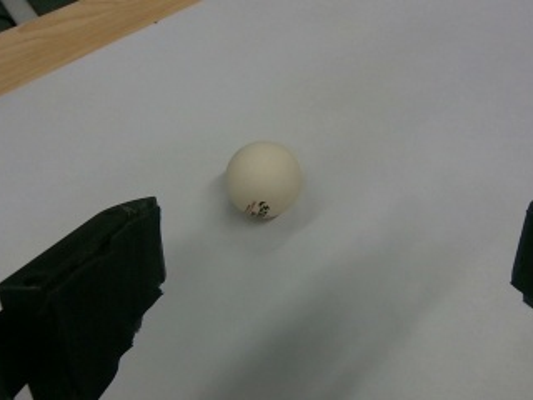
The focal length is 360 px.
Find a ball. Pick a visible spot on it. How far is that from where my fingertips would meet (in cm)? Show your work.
Where the fingertips would meet: pixel (335, 224), depth ≈ 11.4 cm
Ball: pixel (262, 180), depth ≈ 17.6 cm
Ahead = object depth - fingertip depth = 17.6 - 11.4 = 6.2 cm
Right of the fingertips ≈ -3.0 cm
Down from the fingertips ≈ -1.7 cm
Straight-line distance = √(ahead² + right² + down²) = √(6.2² + (-3.0)² + (-1.7)²) = 7.1 cm
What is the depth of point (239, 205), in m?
0.184
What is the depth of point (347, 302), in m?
0.183
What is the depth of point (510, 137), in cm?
23.7
